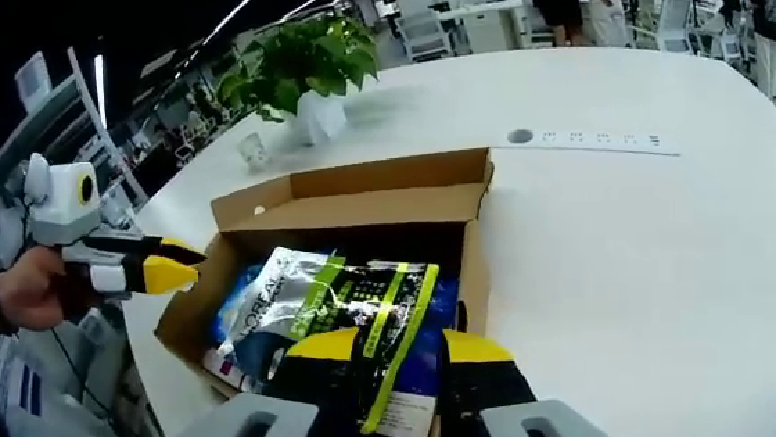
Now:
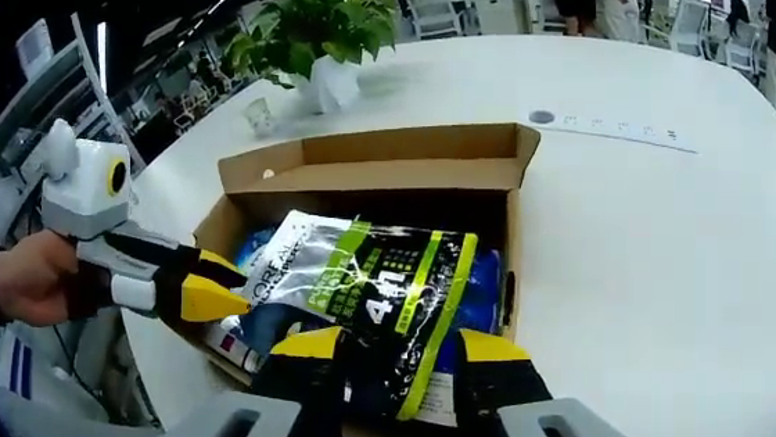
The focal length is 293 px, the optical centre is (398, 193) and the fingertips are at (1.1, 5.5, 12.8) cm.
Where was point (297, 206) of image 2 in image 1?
[282, 242]
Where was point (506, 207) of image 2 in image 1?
[463, 237]
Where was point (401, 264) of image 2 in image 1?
[369, 294]
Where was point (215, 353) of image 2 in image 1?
[215, 377]
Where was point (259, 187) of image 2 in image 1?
[249, 225]
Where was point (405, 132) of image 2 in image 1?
[380, 164]
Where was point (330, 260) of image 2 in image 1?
[309, 291]
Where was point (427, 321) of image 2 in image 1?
[390, 347]
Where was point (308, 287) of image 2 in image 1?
[290, 317]
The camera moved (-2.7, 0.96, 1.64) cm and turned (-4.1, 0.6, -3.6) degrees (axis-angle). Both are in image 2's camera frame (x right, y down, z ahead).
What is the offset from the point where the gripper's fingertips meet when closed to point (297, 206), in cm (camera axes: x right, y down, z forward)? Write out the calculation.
In image 1: (282, 242)
Lens distortion: too large to triangulate
Estimated depth: about 25.7 cm
Right of the camera: about -9.2 cm
Down from the camera: about 1.1 cm
From the fingertips = (right, down, depth) - fingertips = (-9.2, 1.1, 25.7) - (1.1, 5.5, 12.8) = (-10.3, -4.4, 12.9) cm
If I closed now, would that point be between the fingertips? no
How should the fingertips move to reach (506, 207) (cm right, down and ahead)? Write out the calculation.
In image 1: (463, 237)
Lens distortion: too large to triangulate
Estimated depth: about 17.1 cm
Right of the camera: about 6.6 cm
Down from the camera: about 0.8 cm
From the fingertips = (right, down, depth) - fingertips = (6.6, 0.8, 17.1) - (1.1, 5.5, 12.8) = (5.5, -4.7, 4.3) cm
If I closed now, would that point be between the fingertips? no
